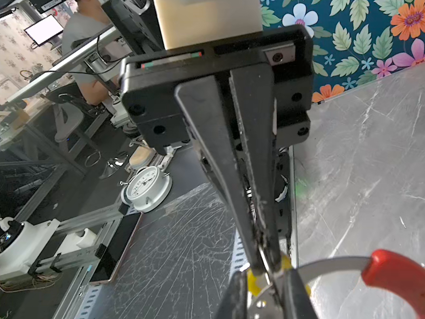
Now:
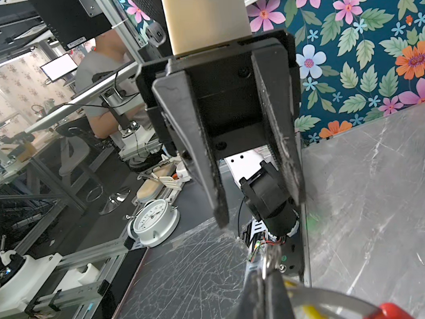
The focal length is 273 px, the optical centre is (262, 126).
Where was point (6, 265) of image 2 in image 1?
[5, 231]
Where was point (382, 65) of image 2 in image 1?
[376, 25]
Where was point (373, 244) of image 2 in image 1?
[358, 208]
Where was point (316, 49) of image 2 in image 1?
[308, 8]
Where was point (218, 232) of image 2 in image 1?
[209, 198]
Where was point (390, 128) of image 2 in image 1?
[382, 92]
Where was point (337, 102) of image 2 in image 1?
[329, 65]
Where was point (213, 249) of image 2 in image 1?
[204, 214]
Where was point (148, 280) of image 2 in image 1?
[143, 243]
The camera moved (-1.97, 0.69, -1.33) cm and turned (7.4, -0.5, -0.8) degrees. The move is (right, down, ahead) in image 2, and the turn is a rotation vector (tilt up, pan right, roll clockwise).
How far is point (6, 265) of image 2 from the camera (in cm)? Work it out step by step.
In image 1: (5, 231)
Lens distortion: small, but non-square pixels can throw off triangulation
Depth ≈ 74.4 cm
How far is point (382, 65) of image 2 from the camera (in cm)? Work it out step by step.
In image 1: (376, 25)
Lens distortion: small, but non-square pixels can throw off triangulation
Depth ≈ 71.6 cm
